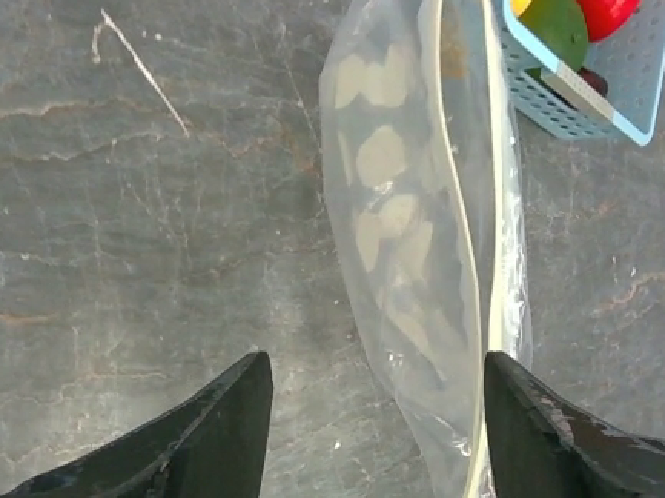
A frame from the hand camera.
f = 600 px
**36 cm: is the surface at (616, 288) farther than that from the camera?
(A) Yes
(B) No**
A

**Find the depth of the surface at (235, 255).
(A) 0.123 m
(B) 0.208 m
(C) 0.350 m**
C

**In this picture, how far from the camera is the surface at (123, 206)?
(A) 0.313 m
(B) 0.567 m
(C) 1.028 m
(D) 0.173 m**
A

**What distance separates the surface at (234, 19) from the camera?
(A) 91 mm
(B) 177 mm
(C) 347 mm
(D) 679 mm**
C

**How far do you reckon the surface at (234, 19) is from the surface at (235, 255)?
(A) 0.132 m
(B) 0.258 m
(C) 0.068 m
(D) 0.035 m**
A

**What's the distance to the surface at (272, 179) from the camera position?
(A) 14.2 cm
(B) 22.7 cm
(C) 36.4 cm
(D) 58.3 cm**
C

